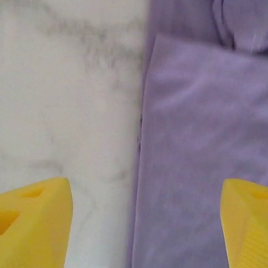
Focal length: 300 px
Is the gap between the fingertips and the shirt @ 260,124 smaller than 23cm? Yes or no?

yes

